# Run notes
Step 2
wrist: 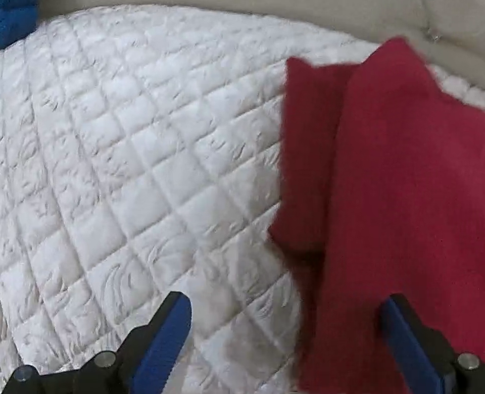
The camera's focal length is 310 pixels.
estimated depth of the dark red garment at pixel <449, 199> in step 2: 13.5 centimeters
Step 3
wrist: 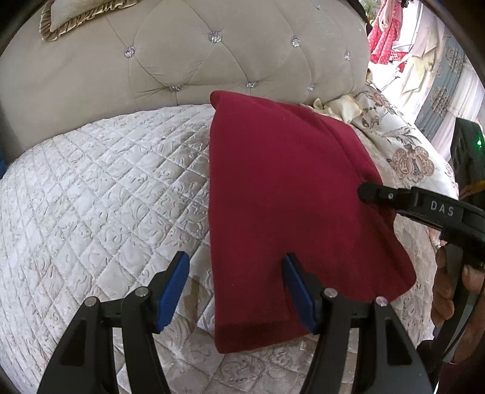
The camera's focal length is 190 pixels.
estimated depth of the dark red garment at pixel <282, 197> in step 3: 14.1 centimeters
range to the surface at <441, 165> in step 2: 14.2 centimeters
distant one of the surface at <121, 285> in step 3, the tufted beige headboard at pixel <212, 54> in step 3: the tufted beige headboard at pixel <212, 54> in step 3
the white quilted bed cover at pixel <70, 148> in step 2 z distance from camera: 20.0 centimeters
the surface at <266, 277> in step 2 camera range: 16.2 centimeters
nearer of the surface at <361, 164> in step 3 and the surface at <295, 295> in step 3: the surface at <295, 295> in step 3
